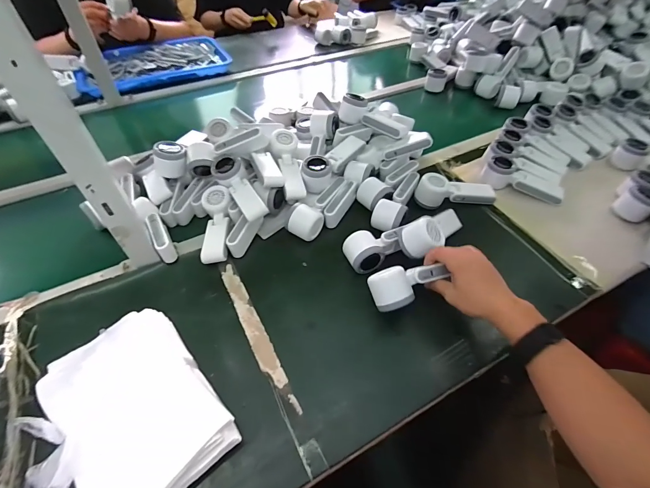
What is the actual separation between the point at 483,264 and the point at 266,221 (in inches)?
15.23

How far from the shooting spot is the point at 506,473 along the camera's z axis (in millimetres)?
587

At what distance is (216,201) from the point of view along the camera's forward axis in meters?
0.620

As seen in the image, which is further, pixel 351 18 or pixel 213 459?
pixel 351 18

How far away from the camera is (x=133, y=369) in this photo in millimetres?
425

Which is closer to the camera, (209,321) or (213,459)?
(213,459)

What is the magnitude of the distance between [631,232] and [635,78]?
0.526 meters

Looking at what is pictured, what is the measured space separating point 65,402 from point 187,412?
146 mm

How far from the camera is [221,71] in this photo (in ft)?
3.682

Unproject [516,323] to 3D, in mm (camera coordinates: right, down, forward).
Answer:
(233, 97, 402)

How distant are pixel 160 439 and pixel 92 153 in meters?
0.363

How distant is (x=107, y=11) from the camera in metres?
1.029

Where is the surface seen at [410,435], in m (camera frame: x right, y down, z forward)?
(0.196, 0.438, 0.757)

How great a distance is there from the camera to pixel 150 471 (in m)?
0.353

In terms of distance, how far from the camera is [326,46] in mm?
1306

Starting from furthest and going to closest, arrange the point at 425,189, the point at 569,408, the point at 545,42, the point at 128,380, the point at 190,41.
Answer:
the point at 190,41 > the point at 545,42 > the point at 425,189 > the point at 128,380 > the point at 569,408

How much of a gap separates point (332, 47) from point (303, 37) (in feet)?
0.595

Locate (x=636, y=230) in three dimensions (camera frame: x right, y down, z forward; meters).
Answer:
(0.576, -0.024, 0.610)

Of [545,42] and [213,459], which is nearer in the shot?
[213,459]

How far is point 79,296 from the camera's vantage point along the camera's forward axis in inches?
20.07

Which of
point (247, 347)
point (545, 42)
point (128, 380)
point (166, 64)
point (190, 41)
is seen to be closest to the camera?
point (128, 380)

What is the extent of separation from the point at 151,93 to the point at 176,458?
1.038 metres

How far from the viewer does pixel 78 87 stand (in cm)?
98.4
